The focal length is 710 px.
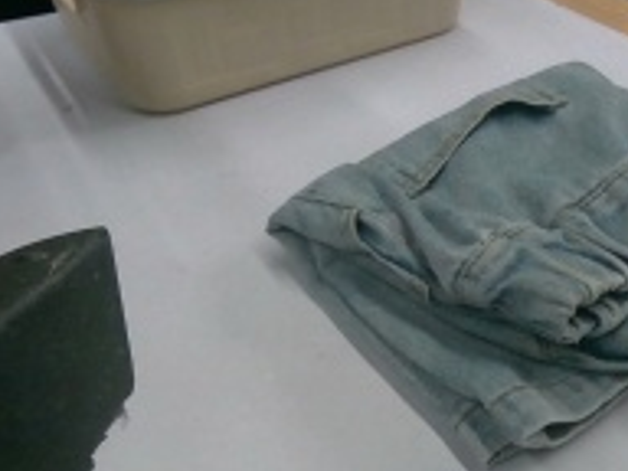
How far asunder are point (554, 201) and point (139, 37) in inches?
9.88

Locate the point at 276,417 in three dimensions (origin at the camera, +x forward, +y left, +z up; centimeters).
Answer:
(26.6, 1.3, -6.7)

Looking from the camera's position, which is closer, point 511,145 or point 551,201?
point 551,201

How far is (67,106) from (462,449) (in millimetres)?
335

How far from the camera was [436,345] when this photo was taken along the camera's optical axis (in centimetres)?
26.1

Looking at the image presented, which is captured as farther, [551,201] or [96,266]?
[551,201]

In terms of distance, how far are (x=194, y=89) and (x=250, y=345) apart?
0.20 m

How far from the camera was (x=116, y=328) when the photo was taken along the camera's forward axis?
9.0 centimetres

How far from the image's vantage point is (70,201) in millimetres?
386

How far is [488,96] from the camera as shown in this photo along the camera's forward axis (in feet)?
1.09

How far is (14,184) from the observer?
403mm

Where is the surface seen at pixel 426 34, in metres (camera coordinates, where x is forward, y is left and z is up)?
(0.507, -0.082, 0.143)

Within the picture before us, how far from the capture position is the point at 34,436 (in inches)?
2.95

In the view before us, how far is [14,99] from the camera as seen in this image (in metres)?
0.48

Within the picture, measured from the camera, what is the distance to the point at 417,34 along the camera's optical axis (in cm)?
50.2

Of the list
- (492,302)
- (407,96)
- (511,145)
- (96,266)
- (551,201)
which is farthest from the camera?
(407,96)

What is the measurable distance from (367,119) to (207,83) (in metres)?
0.10

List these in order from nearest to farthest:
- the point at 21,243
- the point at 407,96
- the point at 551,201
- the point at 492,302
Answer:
the point at 492,302 → the point at 551,201 → the point at 21,243 → the point at 407,96

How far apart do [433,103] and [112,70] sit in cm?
19.0

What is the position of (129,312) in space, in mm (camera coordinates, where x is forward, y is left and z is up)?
(318, 77, -33)

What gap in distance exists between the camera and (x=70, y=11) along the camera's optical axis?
0.46 m

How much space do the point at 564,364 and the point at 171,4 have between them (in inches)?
11.15

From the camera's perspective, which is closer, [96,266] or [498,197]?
[96,266]
